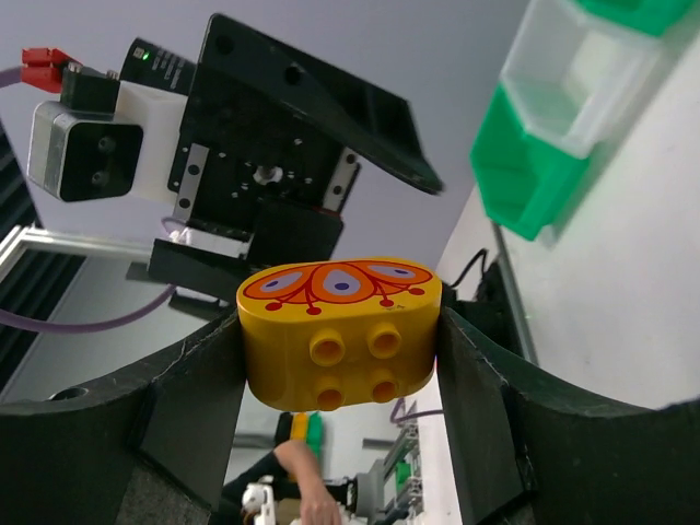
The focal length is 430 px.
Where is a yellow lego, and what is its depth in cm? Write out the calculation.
Pixel: (339, 333)
Edge pixels: (243, 342), (435, 327)
Span in the image = √((435 − 243)² + (342 − 327)²) = 193 px
Physical span ≈ 5.6 cm
Depth = focal length × physical span ÷ span in the image = 430 × 5.6 ÷ 193 = 12.5 cm
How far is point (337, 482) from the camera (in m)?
1.16
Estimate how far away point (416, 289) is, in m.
0.13
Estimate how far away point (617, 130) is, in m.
0.43
